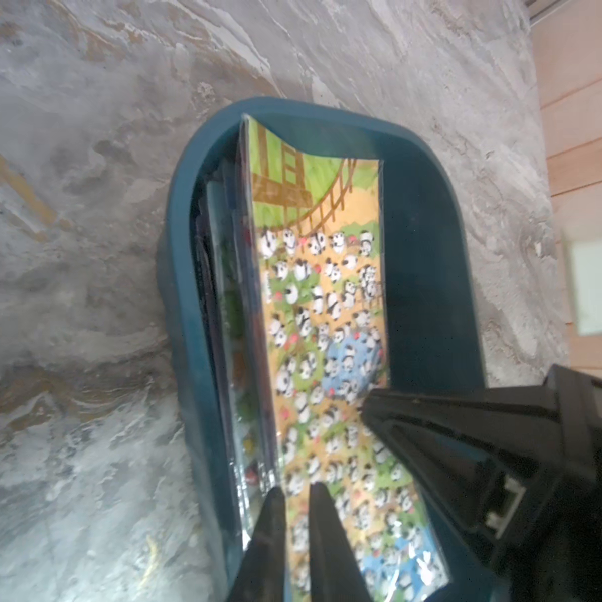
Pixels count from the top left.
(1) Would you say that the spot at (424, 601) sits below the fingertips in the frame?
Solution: yes
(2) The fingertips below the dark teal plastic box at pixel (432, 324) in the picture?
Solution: yes
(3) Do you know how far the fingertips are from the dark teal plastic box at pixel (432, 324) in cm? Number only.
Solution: 13.4
